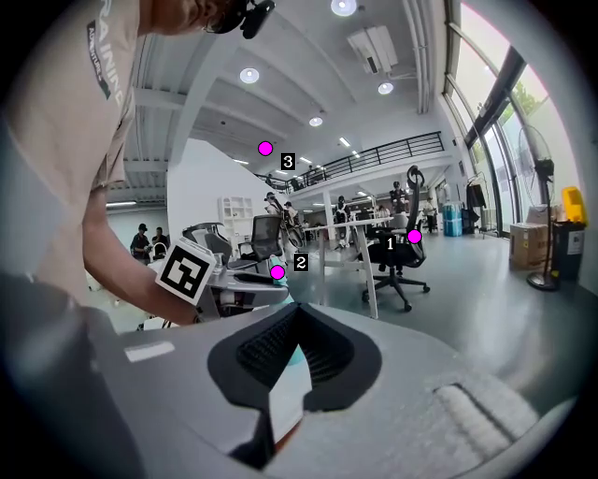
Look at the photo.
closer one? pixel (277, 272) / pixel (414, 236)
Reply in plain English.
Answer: Looks like pixel (277, 272).
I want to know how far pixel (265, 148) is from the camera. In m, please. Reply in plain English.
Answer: About 7.74 m.
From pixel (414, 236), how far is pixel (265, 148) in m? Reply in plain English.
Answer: 9.23 m
